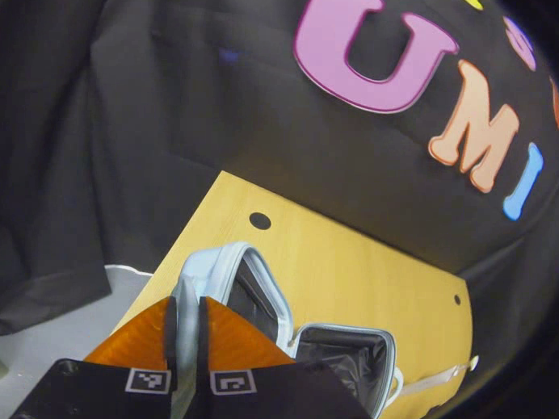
Estimate how far from the lens point <103, 197> is. [inches]
26.2 inches

Estimate how far from the lens point <178, 83> is. [inches]
19.2 inches

Estimate how far from the lens point <215, 182> is. [inches]
24.9 inches

Estimate how far from the lens point <292, 150> is. [inches]
23.2 inches

Estimate how far from the lens point <148, 262> is. [inches]
37.2 inches

Estimate how far from the lens point <76, 56> is. [inches]
13.0 inches

What's the camera depth reading for point <160, 110>? [inches]
20.8 inches

how far between point <215, 182> and point <160, 110>
[inches]
9.8 inches

